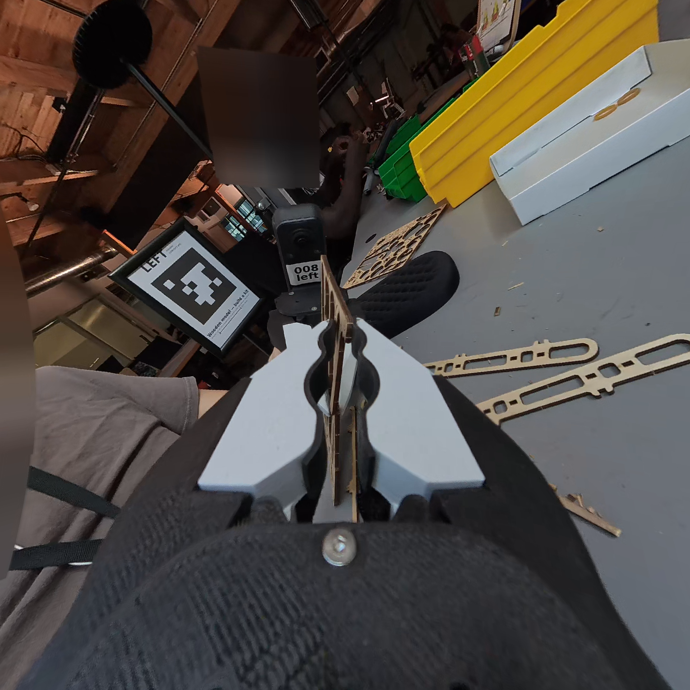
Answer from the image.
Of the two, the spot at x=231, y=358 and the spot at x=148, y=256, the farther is the spot at x=231, y=358.
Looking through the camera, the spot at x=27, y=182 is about 340cm away.
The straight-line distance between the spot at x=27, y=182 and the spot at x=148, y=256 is 456cm.
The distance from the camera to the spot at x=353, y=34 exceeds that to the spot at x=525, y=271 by 441cm.
